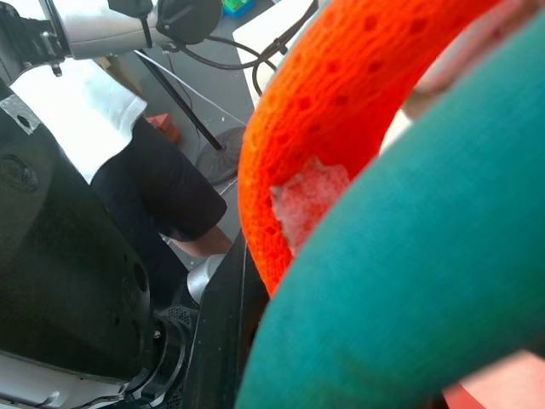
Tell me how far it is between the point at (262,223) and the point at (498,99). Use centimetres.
4.1 cm.
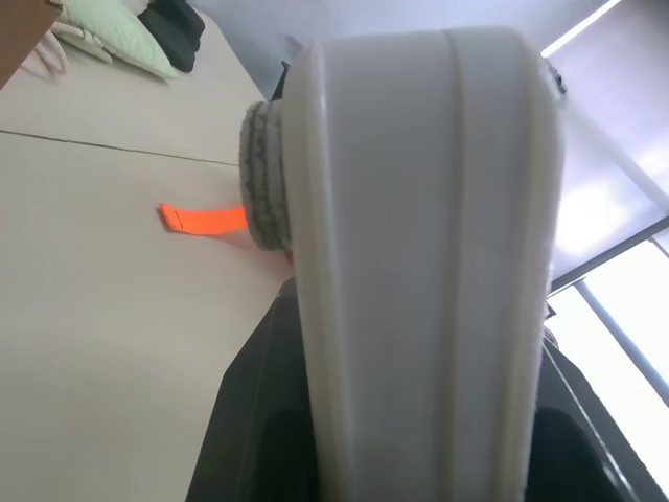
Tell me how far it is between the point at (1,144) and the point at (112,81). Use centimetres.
15.2 cm.
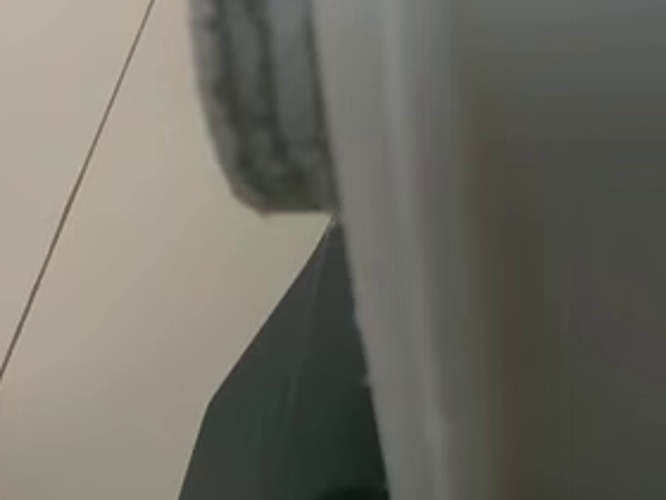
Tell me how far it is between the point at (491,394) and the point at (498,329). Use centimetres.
0.5 cm.
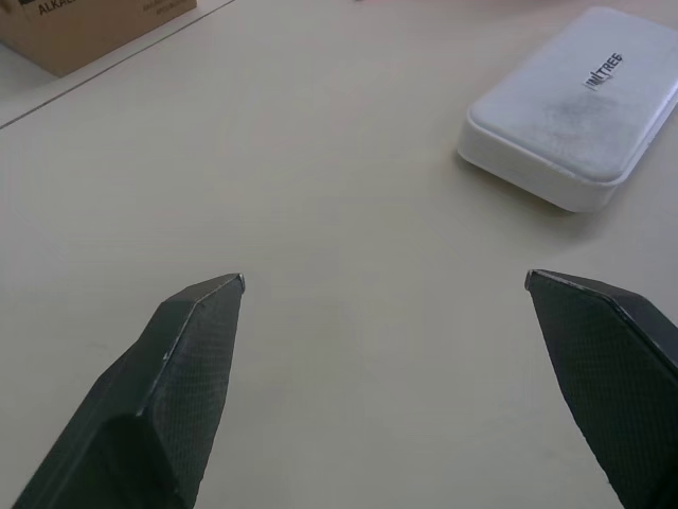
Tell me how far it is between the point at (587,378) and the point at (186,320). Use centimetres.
7.2 cm.
